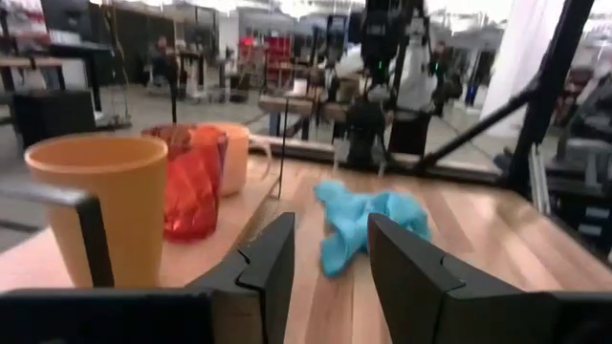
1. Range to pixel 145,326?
It's roughly 3.5cm from the lens.
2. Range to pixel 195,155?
It's roughly 30.3cm from the lens.
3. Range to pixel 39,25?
It's roughly 320.4cm from the lens.
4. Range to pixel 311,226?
It's roughly 47.8cm from the lens.
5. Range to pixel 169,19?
It's roughly 448.6cm from the lens.
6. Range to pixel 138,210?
It's roughly 21.7cm from the lens.
